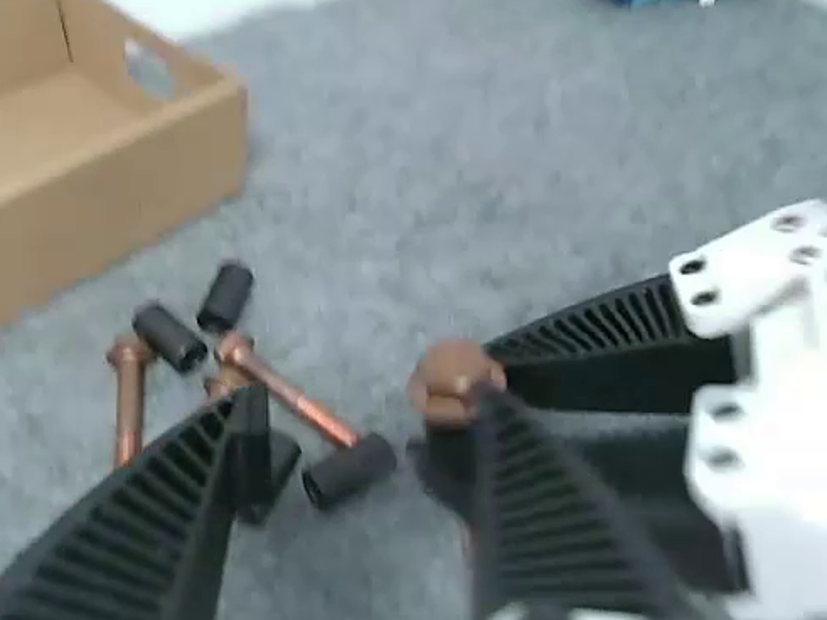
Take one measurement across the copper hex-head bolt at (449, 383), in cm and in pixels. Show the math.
Real span ≈ 1.9 cm
Opposite edges: (421, 411), (483, 352)
Span in pixels = √((483 − 421)² + (411 − 352)²) = 86 px
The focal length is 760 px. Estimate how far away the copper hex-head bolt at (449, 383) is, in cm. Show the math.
Distance from the camera = focal length × real span ÷ span in pixels = 760 × 1.9 ÷ 86 = 16.8 cm
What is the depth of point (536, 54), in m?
0.554
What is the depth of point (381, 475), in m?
0.298
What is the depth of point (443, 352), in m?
0.165
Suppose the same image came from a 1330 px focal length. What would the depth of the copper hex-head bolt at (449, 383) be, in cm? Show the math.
Distance from the camera = focal length × real span ÷ span in pixels = 1330 × 1.9 ÷ 86 = 29.4 cm
